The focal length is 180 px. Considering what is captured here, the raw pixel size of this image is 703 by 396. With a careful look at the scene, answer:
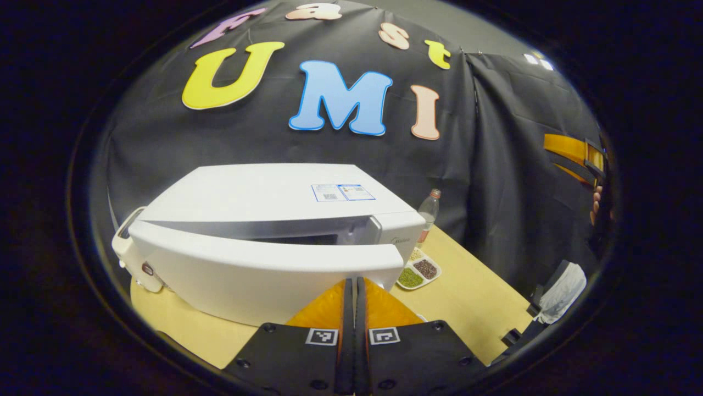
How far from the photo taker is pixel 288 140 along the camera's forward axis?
0.527 meters

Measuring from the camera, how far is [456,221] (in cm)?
88.2

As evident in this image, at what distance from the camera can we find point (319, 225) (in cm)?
21.7

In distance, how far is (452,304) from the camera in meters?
0.352

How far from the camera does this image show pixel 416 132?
68.8cm

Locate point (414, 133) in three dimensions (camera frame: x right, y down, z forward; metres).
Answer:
(0.282, -0.341, 0.687)

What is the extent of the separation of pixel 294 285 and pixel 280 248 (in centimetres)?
3.9

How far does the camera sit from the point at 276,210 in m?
0.209

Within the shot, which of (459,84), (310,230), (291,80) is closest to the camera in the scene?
(310,230)

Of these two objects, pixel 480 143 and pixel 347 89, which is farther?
pixel 480 143

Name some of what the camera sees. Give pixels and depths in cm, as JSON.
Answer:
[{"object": "microwave", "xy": [263, 220], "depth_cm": 18.8}, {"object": "table", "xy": [467, 297], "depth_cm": 37.2}]

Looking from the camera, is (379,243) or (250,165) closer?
(379,243)

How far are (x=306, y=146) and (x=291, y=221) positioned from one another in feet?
1.445

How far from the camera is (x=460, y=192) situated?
2.742 ft

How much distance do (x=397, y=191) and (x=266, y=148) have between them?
0.567m

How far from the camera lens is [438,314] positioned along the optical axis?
325 millimetres

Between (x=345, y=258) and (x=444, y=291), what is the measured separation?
456 mm

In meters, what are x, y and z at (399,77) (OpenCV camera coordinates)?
(0.211, -0.612, 0.560)
